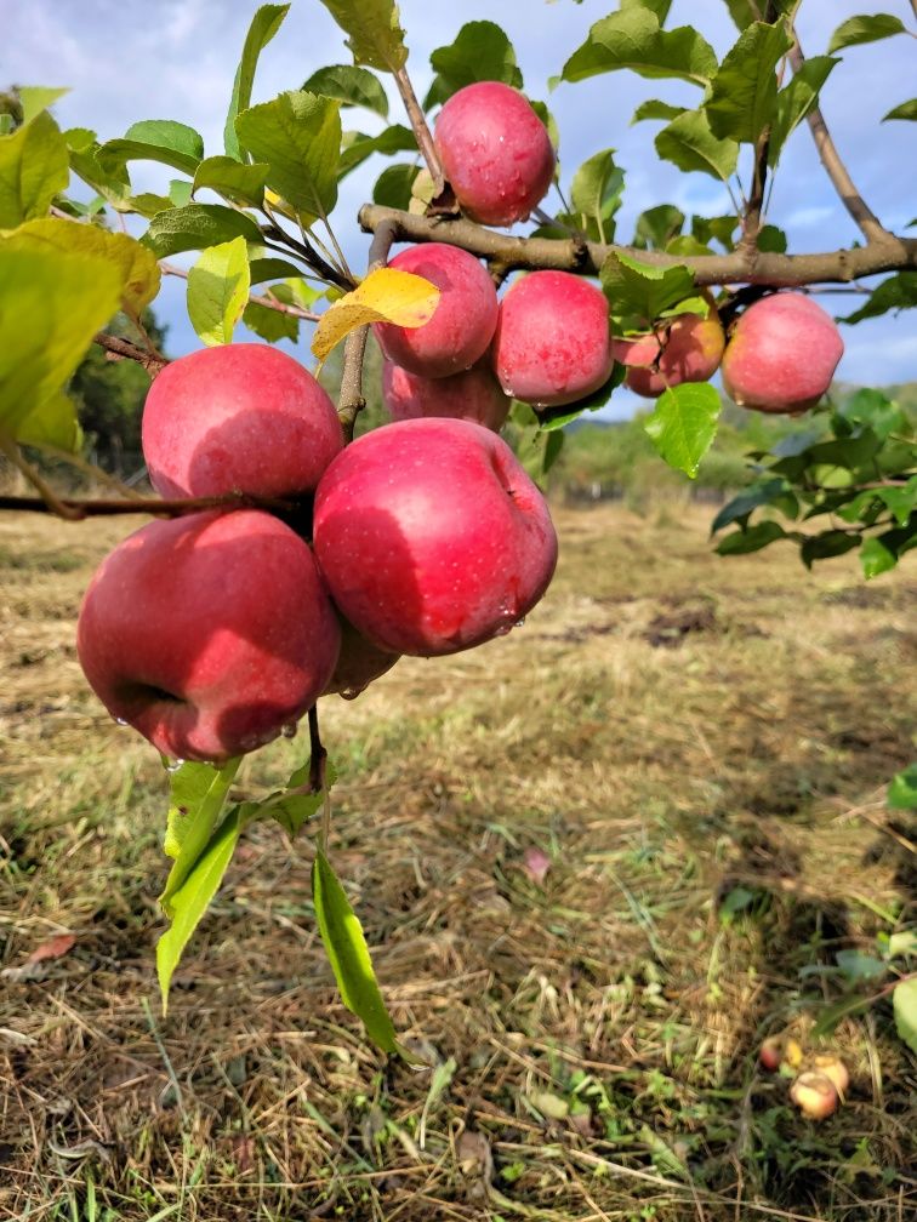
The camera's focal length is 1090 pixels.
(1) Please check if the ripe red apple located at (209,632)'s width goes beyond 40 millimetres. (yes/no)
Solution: Yes.
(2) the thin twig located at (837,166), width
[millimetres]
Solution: I'd put it at 11 millimetres.
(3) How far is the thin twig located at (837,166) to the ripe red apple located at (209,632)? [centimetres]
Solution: It's about 52.5 centimetres.
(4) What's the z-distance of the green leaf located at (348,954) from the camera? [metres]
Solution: That's 0.399 metres.
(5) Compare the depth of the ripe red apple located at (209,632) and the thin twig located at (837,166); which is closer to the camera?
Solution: It looks like the ripe red apple is nearer.
